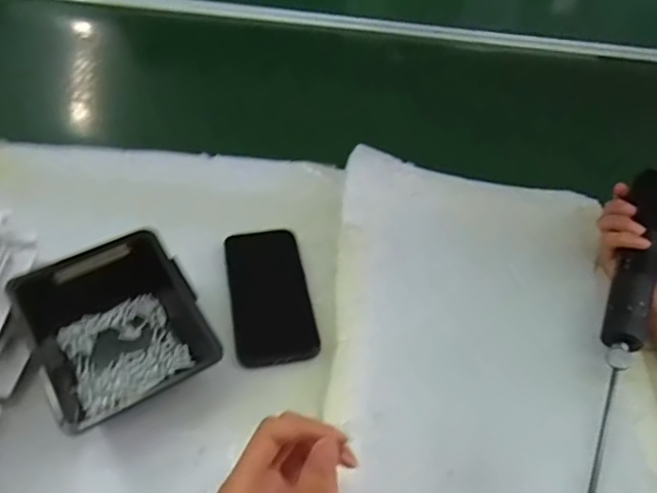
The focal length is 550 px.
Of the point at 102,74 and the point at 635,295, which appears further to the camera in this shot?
the point at 102,74

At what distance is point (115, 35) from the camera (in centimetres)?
115.4

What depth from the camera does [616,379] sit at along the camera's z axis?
45.6 cm

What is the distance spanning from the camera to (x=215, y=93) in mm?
1241

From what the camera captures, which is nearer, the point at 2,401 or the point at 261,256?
the point at 2,401

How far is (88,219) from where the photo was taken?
562mm

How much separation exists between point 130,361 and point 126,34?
3.006 feet

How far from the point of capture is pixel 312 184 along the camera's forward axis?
0.613m

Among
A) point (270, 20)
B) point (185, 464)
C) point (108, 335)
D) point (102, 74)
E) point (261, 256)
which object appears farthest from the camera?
point (102, 74)

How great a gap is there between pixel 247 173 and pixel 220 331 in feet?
0.691

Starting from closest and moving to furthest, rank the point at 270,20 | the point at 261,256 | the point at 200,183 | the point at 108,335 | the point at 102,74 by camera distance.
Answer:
the point at 108,335, the point at 261,256, the point at 200,183, the point at 270,20, the point at 102,74

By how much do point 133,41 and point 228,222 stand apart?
2.559 ft

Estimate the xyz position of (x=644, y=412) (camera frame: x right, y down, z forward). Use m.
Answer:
(0.261, 0.137, 0.454)

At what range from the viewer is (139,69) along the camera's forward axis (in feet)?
3.908

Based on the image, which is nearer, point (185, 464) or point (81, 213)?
point (185, 464)

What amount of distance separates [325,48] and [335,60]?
1.32 inches

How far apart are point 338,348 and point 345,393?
1.59 inches

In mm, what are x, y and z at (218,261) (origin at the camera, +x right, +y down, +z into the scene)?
(-107, 14, 532)

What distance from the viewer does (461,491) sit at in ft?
1.344

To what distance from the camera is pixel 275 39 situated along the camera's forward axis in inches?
44.52

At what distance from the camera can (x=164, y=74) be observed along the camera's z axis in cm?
120.2

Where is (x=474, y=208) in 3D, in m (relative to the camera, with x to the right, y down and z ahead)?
(0.166, -0.043, 0.624)

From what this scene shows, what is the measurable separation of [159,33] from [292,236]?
79.4cm
